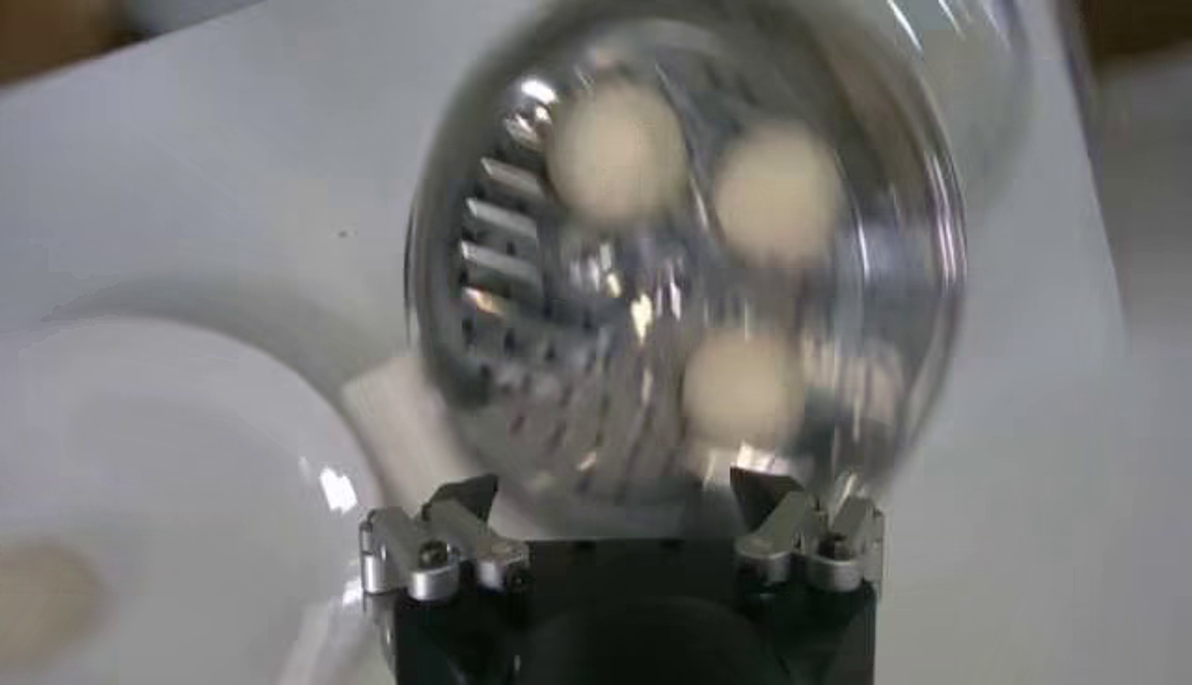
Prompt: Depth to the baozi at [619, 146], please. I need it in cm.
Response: 31.5

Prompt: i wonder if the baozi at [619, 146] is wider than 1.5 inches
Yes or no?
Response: Yes.

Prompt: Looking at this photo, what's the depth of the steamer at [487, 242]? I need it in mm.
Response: 332

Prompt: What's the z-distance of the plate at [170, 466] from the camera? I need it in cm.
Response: 42.2

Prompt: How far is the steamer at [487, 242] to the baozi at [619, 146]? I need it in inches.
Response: 3.4

